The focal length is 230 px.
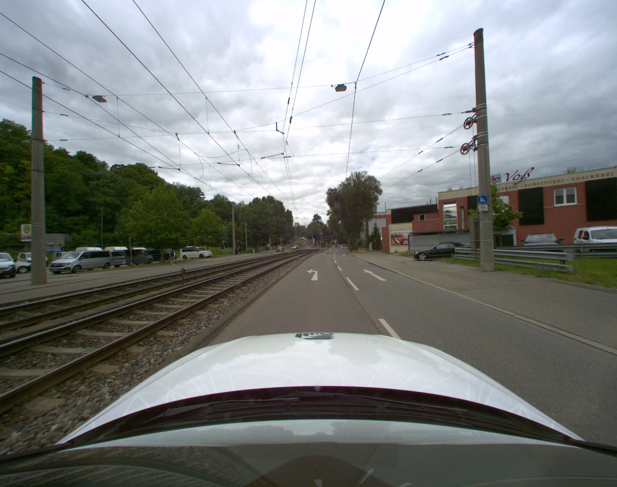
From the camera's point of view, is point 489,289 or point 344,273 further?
point 344,273

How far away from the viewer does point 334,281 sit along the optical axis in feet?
31.6

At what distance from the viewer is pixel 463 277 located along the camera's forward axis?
9.47 m

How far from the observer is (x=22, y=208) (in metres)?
66.4

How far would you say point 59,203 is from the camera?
2487 inches

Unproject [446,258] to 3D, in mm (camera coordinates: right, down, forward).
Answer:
(10121, 1069, 17113)

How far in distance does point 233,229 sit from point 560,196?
49635 mm

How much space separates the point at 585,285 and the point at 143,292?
14200mm

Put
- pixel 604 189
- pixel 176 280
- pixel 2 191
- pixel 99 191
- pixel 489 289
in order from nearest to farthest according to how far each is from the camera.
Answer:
pixel 489 289, pixel 176 280, pixel 604 189, pixel 2 191, pixel 99 191

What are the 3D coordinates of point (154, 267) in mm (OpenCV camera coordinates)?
(-15631, 2440, 24035)

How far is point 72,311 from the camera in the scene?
19.5ft

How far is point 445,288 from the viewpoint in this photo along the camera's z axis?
316 inches

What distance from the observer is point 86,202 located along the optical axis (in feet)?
221

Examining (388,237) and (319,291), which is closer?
(319,291)

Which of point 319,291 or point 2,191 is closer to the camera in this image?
point 319,291

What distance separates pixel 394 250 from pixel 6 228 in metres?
83.6

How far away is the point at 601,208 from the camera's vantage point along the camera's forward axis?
771 inches

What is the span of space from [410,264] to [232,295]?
12.6m

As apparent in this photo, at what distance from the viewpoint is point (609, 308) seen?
488cm

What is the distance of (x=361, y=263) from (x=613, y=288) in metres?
13.4

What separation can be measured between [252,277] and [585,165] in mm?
30377

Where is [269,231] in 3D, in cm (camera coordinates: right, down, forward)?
(-1045, -329, 6439)

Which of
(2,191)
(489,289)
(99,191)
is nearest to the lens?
(489,289)
